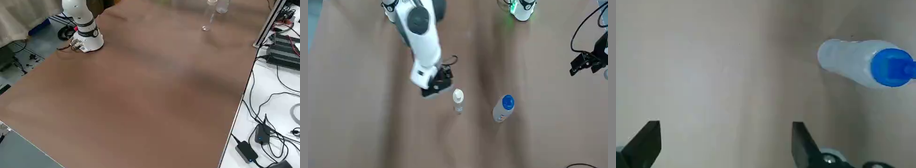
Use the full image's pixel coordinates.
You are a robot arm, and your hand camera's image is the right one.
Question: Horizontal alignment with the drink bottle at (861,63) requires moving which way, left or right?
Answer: right

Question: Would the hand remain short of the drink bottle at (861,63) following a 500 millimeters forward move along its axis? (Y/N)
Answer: N

